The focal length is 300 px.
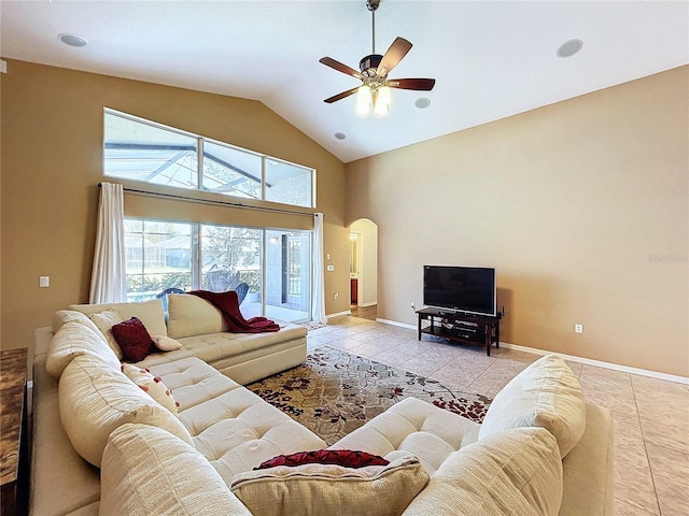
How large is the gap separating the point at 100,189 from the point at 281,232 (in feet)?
9.13

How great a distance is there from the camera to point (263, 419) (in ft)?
5.57

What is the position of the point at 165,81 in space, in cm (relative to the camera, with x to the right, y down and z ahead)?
(-244, -241, 403)

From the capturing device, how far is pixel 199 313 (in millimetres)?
3412

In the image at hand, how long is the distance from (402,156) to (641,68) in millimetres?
3283

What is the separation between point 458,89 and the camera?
4074 millimetres

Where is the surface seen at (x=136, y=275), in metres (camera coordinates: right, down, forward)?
(-2.81, 0.24, 3.99)

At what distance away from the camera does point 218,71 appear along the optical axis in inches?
154

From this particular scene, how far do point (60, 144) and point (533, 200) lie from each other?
239 inches

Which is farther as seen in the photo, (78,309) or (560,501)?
(78,309)

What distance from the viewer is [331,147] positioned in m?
6.25

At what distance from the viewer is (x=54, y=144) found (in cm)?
337

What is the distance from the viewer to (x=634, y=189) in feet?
11.7

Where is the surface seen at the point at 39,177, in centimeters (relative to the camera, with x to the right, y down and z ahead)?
(-338, -89, 328)

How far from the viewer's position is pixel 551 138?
412 cm

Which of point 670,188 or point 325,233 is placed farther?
point 325,233

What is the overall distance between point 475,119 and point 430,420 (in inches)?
180

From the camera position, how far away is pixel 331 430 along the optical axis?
238cm

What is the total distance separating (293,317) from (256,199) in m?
2.41

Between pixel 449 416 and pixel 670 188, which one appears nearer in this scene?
pixel 449 416

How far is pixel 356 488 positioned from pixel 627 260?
452cm

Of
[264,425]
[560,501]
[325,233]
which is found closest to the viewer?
[560,501]

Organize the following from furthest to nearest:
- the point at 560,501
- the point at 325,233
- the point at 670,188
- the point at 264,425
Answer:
1. the point at 325,233
2. the point at 670,188
3. the point at 264,425
4. the point at 560,501
